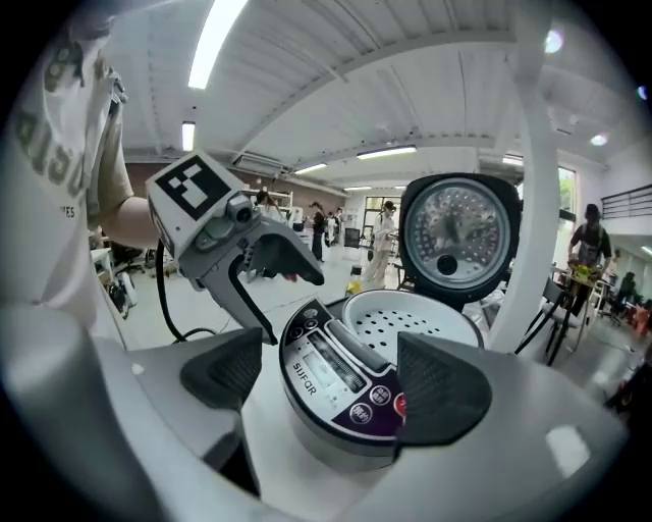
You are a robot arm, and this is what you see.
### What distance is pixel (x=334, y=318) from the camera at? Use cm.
~18cm.

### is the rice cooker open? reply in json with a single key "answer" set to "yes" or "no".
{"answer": "yes"}

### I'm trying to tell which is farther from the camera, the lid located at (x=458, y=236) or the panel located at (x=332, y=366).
The lid.

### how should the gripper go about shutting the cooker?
push the raised top gently down from its outer edge until it clicks, keeping the fingers clear of the hinge.

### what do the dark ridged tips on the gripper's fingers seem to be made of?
they look like they're made of black rubber or a soft plastic.

